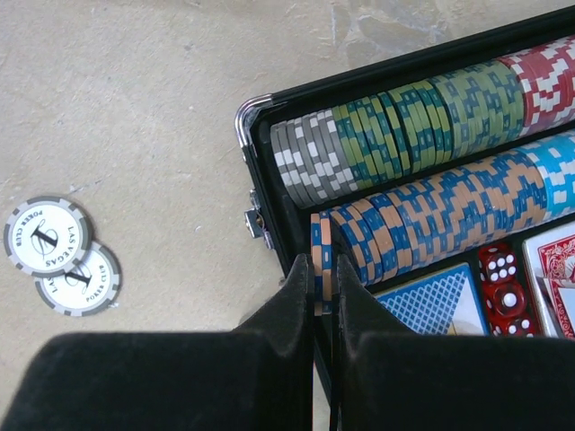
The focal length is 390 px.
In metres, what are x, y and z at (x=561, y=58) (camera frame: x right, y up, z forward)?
(0.121, 0.070, 0.161)

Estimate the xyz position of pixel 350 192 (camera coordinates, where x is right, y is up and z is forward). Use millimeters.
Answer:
(29, 10, 177)

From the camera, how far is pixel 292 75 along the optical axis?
0.666ft

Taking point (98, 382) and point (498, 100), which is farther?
point (498, 100)

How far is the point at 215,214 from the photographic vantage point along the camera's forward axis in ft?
0.678

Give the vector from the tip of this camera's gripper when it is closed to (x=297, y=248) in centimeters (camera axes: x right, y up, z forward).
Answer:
(-0.9, 0.4, 1.9)

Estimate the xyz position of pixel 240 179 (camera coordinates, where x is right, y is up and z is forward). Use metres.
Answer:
(-0.024, 0.019, 0.206)

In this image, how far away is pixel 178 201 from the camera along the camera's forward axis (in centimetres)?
20.6

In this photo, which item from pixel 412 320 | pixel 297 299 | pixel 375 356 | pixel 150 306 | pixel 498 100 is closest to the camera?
pixel 375 356

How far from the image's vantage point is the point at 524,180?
16.3 cm

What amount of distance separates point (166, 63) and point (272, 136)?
0.257 ft

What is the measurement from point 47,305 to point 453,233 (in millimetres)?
201

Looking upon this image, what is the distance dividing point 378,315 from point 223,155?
0.141m

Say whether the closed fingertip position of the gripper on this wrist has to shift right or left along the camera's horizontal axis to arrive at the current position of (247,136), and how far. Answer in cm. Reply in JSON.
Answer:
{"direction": "left", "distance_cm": 3.1}

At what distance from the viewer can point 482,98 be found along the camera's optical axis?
0.522ft

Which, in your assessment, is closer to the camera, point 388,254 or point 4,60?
point 388,254

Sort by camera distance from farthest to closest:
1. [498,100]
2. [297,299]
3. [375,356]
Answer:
[498,100]
[297,299]
[375,356]

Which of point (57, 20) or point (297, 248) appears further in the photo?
point (57, 20)

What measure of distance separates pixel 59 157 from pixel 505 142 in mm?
215

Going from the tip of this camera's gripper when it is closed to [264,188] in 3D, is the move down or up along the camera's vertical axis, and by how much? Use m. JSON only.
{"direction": "up", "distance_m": 0.029}

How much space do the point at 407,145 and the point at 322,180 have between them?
0.128 feet

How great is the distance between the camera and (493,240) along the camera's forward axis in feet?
0.574

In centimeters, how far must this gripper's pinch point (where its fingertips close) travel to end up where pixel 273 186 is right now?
4.1

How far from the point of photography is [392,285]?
185 millimetres

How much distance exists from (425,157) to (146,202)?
0.453ft

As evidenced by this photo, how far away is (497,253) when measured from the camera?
0.184 m

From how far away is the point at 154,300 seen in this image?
209 mm
